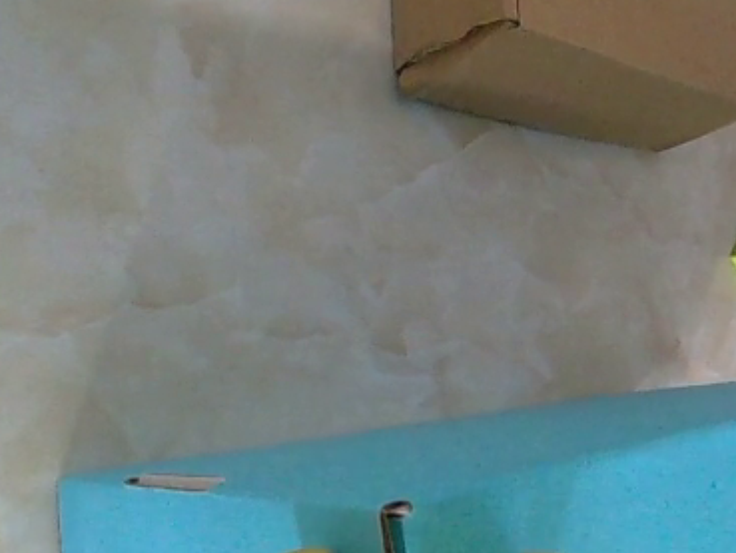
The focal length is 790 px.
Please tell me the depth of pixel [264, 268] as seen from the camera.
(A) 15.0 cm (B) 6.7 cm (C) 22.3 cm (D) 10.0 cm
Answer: (C) 22.3 cm
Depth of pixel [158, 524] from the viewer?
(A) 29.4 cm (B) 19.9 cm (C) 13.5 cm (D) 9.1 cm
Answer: (C) 13.5 cm
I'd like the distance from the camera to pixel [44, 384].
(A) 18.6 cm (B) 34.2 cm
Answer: (A) 18.6 cm
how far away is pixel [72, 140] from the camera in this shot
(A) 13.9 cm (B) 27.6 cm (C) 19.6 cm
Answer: (C) 19.6 cm
